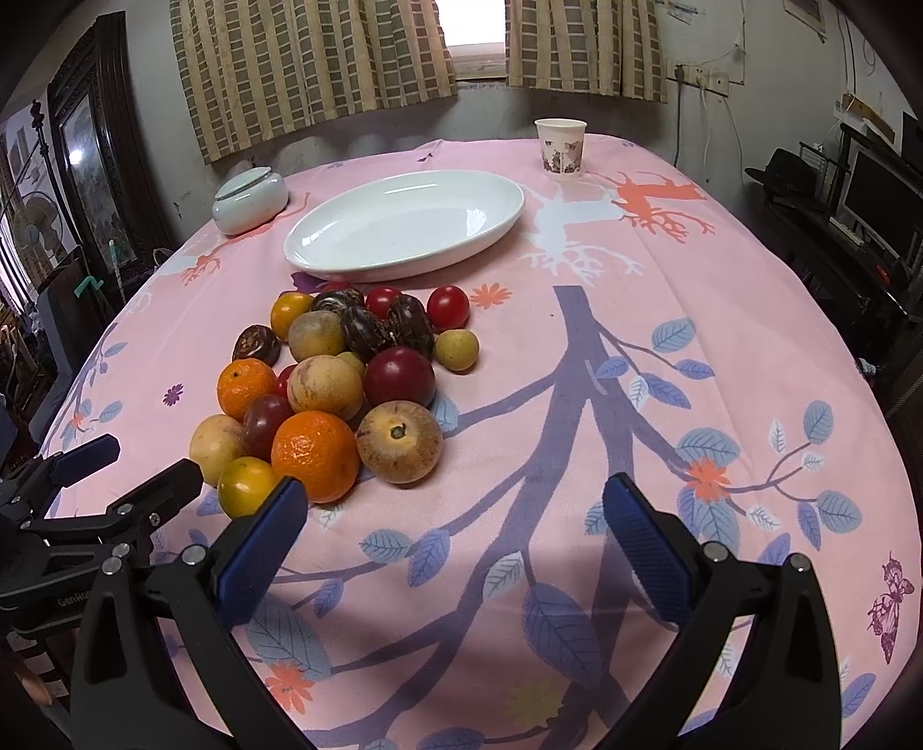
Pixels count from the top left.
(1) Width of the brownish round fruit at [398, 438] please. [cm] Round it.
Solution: roughly 4 cm
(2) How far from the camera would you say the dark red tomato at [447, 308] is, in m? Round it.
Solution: I'd estimate 0.24 m.
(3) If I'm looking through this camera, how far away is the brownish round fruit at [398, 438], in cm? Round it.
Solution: I'd say 16 cm.
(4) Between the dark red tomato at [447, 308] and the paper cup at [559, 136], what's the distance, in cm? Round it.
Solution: About 34 cm, straight-line.
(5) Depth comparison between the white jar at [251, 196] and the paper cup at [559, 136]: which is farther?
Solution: Farther: the white jar
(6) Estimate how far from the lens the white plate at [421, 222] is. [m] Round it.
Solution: That's 0.37 m.
